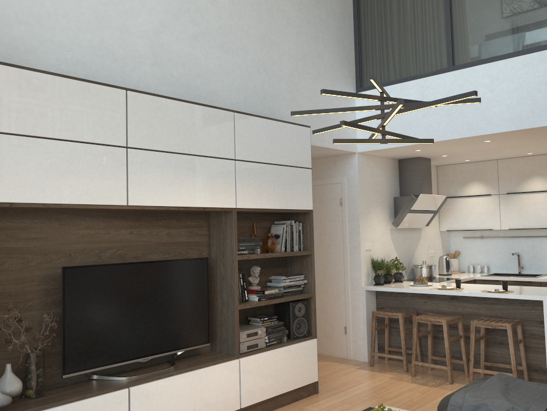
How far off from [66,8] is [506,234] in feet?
20.5

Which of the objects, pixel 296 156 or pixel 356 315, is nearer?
pixel 296 156

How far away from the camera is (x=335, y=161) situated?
21.4ft

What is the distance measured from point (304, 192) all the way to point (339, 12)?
2.47 m

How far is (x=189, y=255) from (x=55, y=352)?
4.12 feet

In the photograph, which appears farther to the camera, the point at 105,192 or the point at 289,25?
the point at 289,25

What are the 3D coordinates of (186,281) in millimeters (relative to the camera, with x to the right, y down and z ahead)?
(-672, 580, 4177)

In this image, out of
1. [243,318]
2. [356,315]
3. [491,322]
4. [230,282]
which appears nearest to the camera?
[230,282]

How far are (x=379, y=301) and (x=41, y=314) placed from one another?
398 cm

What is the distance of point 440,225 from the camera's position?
7810 millimetres

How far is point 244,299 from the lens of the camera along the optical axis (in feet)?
14.8

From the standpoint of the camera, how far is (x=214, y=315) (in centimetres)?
447

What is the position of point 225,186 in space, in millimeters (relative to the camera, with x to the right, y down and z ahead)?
(-376, -147, 4270)

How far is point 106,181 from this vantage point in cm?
350

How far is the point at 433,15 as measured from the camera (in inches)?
227

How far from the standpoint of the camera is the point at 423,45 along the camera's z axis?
230 inches

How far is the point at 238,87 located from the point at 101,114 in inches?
66.9

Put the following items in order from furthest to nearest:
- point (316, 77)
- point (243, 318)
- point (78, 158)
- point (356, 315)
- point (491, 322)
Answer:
1. point (356, 315)
2. point (316, 77)
3. point (491, 322)
4. point (243, 318)
5. point (78, 158)

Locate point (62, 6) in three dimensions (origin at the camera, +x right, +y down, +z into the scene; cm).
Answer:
(-144, -136, 370)

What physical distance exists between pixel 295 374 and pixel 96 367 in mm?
1847

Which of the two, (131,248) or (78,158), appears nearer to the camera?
(78,158)

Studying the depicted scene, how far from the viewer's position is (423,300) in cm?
597

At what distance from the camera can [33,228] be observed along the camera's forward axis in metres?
3.46
